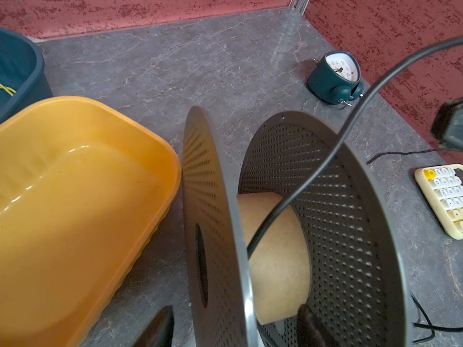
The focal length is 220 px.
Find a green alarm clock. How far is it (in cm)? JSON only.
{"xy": [333, 81], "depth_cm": 40.6}
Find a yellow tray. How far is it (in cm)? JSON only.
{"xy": [47, 204], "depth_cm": 23.6}
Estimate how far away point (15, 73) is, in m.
0.271
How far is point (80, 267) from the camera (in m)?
0.221
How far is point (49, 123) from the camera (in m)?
0.228
